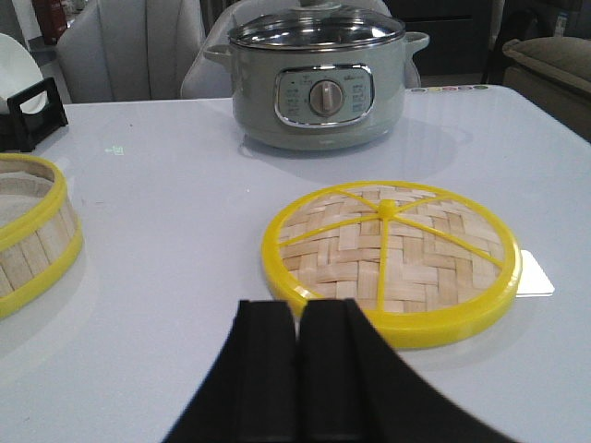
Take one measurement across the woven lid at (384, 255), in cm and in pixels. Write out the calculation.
True span: about 20.9 cm
Edges: (274, 219), (512, 299)
Span in the image = sqrt((512 - 274)^2 + (299 - 219)^2) = 251 px
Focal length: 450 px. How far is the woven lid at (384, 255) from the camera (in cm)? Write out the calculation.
Depth = focal length * true span / span in the image = 450 * 20.9 / 251 = 37.5 cm
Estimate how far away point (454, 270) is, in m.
0.343
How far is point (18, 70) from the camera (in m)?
0.700
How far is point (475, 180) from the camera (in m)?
0.527
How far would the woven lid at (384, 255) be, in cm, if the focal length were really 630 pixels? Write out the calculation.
Depth = focal length * true span / span in the image = 630 * 20.9 / 251 = 52.5 cm
